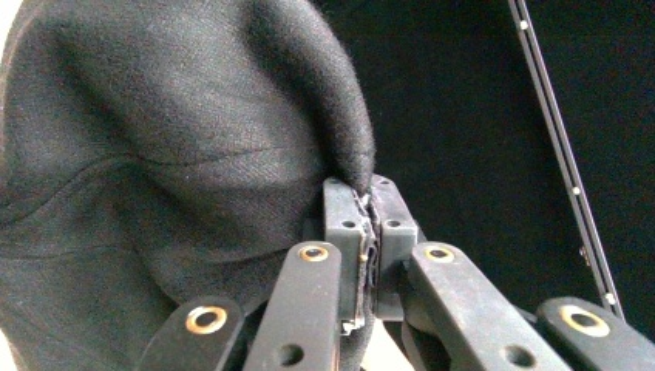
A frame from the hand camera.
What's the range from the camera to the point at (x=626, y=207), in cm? 93.9 cm
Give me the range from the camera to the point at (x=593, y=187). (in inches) 38.1 in
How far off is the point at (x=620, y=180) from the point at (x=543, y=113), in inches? 10.8 in
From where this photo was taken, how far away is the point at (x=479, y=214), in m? 1.168 m
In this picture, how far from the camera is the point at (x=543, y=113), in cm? 101.0 cm
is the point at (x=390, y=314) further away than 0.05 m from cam Yes
